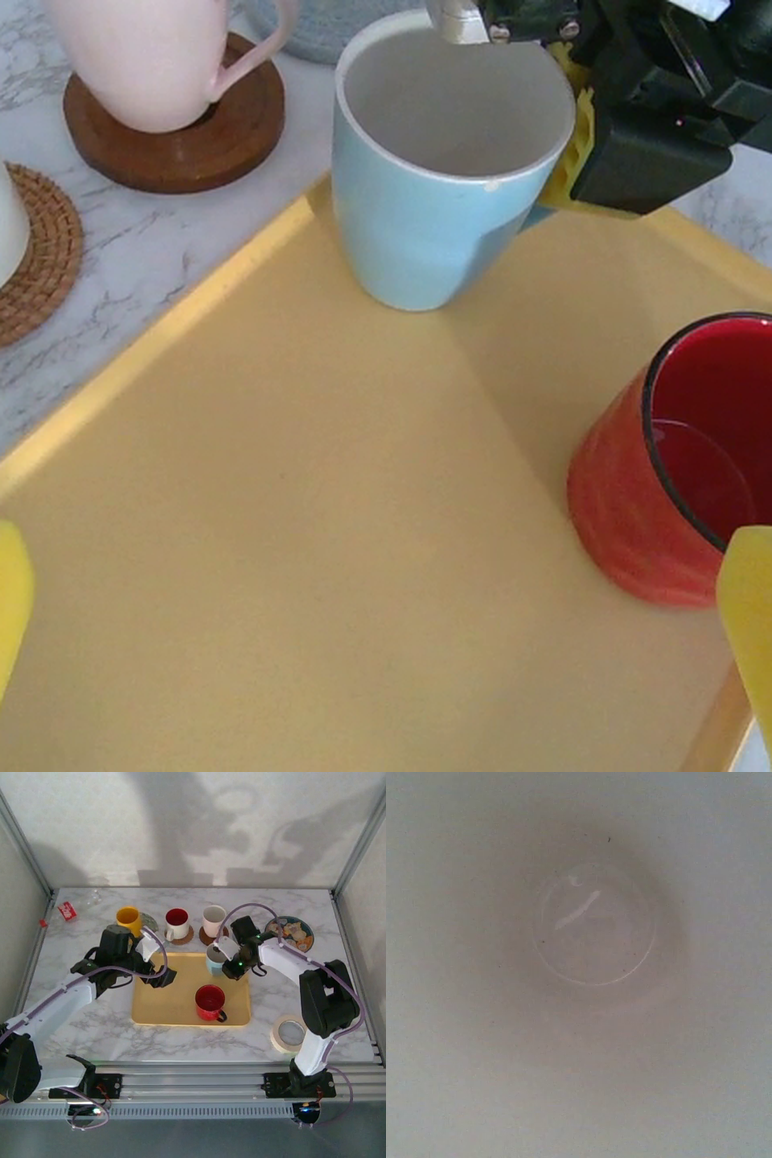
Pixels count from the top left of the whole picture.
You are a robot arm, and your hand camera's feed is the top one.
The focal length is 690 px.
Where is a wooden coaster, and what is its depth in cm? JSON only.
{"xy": [186, 132], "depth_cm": 33.9}
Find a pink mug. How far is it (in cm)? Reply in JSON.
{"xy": [143, 18], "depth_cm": 26.5}
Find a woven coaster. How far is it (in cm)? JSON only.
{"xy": [19, 263], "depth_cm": 30.2}
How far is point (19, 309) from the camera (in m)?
0.293
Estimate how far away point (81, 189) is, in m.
0.329
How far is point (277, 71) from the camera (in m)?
0.361
